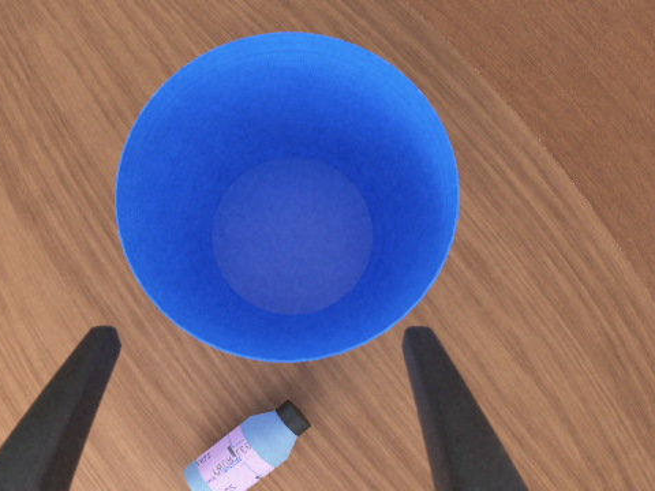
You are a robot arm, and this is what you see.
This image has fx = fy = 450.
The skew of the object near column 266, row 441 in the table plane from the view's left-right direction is 41°.
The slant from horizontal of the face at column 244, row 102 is 82°.
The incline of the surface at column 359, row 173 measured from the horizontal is 69°.
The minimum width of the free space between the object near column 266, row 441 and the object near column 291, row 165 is 59 mm.
